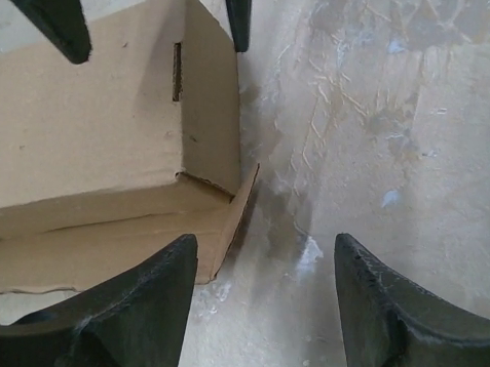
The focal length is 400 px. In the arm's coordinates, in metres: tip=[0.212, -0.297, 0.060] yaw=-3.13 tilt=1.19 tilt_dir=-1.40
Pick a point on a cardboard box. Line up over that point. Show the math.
Cardboard box: at (89, 163)
Where the gripper would land: (303, 258)
Error right in the picture ≈ -0.077 m
Error up in the picture ≈ 0.038 m
Picture right, in the arm's axes = (cos(yaw), sin(yaw)) = (cos(-3.13), sin(-3.13)) = (-1.000, -0.012)
Picture up, in the arm's axes = (-sin(yaw), cos(yaw)) = (0.012, -1.000)
Move = error right · picture right + error up · picture up = -0.077 · (-1.000, -0.012) + 0.038 · (0.012, -1.000) = (0.077, -0.037) m
Goal = tip + move = (0.212, -0.297) + (0.077, -0.037) = (0.289, -0.334) m
Distance to move = √(0.077² + (-0.037)²) = 0.085 m
Lined up to begin with (within 0.02 m)? 0.085 ≥ 0.02, so no
